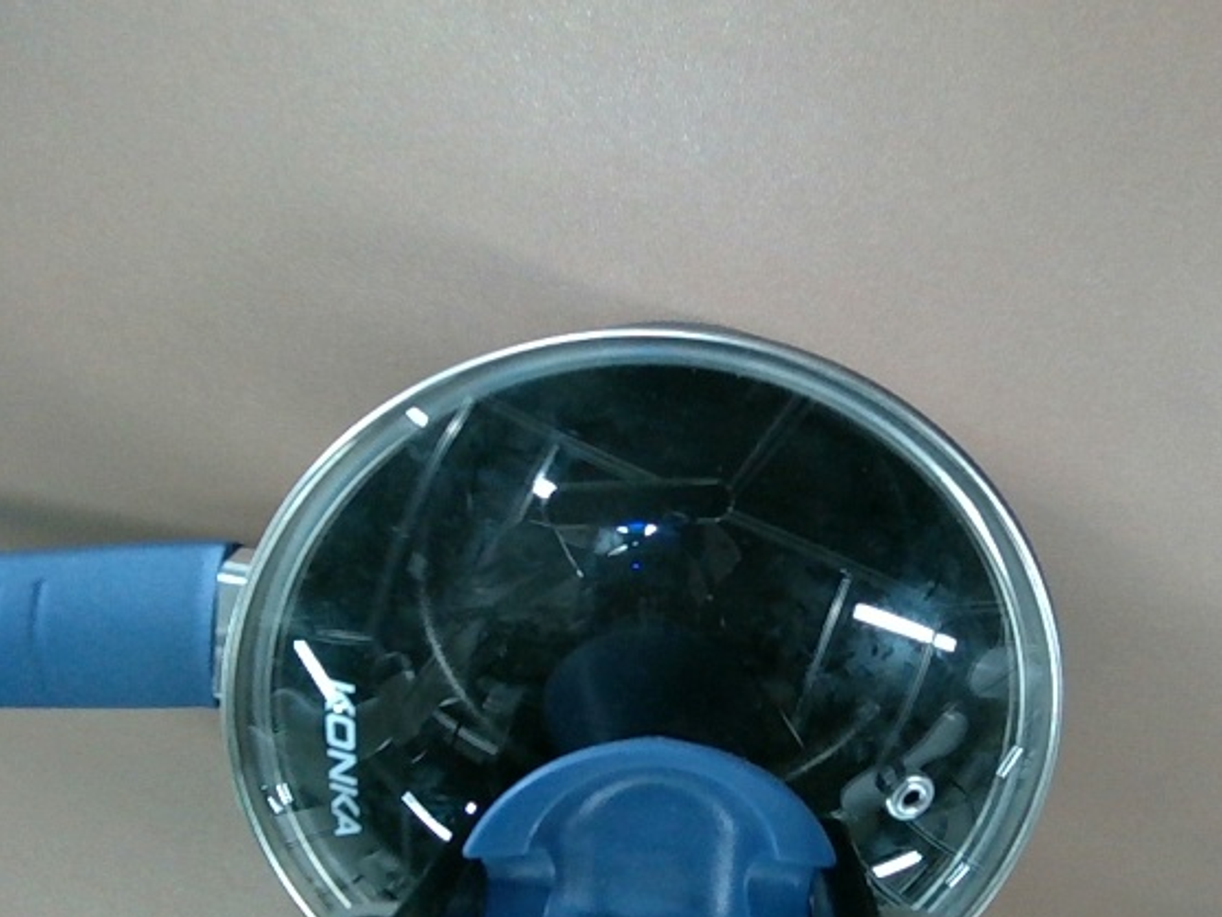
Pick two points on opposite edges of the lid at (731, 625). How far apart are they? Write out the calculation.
Actual size ≈ 16.0 cm
Endpoints: (236, 622), (1054, 627)
Apparent size = √((1054 - 236)² + (627 - 622)²) = 818 px
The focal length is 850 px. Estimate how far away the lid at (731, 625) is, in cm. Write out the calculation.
Distance = focal length · actual size / apparent size = 850 · 16.0 / 818 = 16.6 cm
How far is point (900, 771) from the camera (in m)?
0.177
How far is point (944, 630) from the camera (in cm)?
17.4
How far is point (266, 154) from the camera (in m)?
0.221
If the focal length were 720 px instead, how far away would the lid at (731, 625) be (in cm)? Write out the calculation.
Distance = focal length · actual size / apparent size = 720 · 16.0 / 818 = 14.1 cm
